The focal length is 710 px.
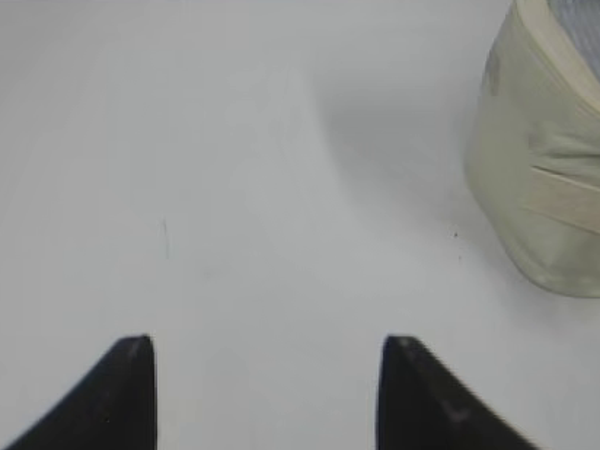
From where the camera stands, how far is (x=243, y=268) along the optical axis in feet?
1.443

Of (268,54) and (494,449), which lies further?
(268,54)

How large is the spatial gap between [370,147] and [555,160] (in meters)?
0.169

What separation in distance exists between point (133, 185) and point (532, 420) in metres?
0.283

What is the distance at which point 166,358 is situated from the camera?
39.3 cm

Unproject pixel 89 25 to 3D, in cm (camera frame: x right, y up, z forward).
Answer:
(-18.4, 17.5, 61.0)

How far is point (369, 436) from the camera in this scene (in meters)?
0.373

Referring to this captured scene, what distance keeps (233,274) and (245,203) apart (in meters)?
0.061

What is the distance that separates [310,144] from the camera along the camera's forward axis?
520mm

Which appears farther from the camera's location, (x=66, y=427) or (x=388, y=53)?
(x=388, y=53)

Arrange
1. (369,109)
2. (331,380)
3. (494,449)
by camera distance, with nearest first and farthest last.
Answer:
(494,449)
(331,380)
(369,109)

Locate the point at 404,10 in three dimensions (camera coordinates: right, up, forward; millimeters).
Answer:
(94, 195, 650)

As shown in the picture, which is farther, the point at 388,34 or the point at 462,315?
the point at 388,34

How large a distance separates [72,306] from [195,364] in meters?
0.083

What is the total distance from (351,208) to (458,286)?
0.086m

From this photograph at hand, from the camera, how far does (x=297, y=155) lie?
51.2cm

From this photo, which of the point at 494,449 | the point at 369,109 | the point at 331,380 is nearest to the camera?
the point at 494,449

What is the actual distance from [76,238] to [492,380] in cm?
26.1

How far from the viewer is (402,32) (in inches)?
24.64

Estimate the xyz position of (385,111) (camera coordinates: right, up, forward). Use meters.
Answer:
(0.065, 0.087, 0.550)

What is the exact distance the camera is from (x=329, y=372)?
1.298 ft

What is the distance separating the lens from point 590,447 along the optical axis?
37.8 cm

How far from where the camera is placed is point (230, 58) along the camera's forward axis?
23.12 inches
